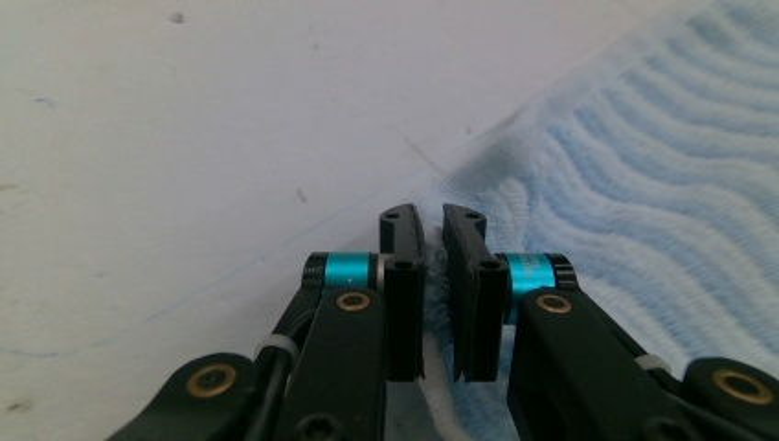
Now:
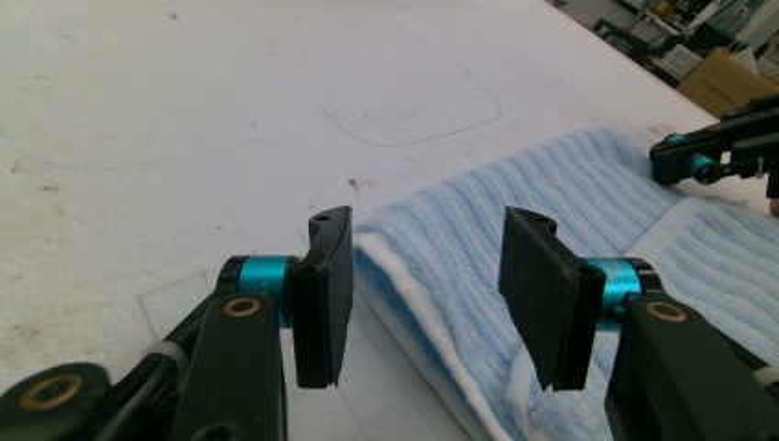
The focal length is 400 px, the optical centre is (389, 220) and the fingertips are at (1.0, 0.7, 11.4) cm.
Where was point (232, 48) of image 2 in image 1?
[261, 52]
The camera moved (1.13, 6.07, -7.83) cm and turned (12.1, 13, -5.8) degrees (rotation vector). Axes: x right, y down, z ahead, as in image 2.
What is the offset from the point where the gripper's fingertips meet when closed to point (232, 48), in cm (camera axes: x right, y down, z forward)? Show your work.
Match in image 1: (261, 52)
Lens distortion: small
With the camera's turn undone = (261, 52) rotated by (-12.1, -13, 5.8) degrees = (179, 117)
Shift in y = 117 - 48 = 69 px
Pixels from centre = 117 - 220 = -103 px
Depth = (focal length × move down - pixels from centre × move ahead) / shift = (400 × 6.07 - (-103) × (-7.83)) / 69 = (2428 - 806.49) / 69 = 1621.51 / 69 = 23.5 cm
Right of the camera = (x - centre x) × depth / focal length = (232 - 389) × 23.5 / 400 = -9.2 cm
Down from the camera = (y - centre y) × depth / focal length = (48 - 220) × 23.5 / 400 = -10.1 cm
From the fingertips = (right, down, depth) - fingertips = (-9.2, -10.1, 23.5) - (1.0, 0.7, 11.4) = (-10.2, -10.8, 12.1) cm
Between the fingers? no
